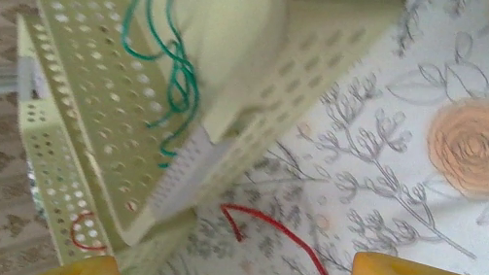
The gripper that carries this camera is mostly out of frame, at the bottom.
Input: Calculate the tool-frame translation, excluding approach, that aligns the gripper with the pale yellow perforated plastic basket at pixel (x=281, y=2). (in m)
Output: Move 0.013 m right and 0.059 m up.
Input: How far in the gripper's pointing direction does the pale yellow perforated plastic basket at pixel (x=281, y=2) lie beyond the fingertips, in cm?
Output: Something like 4.2 cm.
